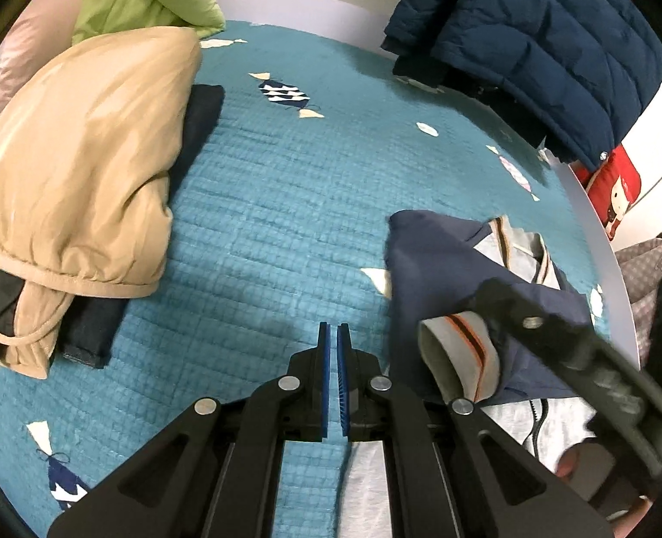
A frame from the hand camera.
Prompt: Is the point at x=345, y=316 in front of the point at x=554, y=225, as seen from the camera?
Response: Yes.

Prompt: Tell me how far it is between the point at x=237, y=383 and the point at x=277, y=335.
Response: 4.5cm.

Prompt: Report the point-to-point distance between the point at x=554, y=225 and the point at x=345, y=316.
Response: 53.5cm.

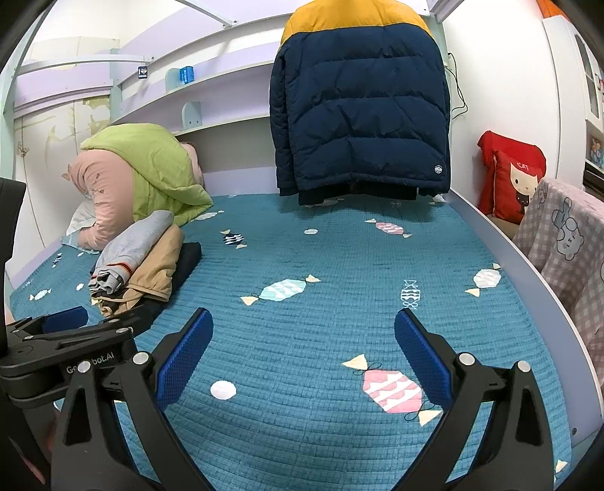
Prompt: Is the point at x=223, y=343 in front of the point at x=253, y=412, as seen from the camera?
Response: No.

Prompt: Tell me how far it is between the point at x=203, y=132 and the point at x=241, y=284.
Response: 90.8cm.

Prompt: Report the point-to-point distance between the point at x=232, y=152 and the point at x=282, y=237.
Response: 62.8cm.

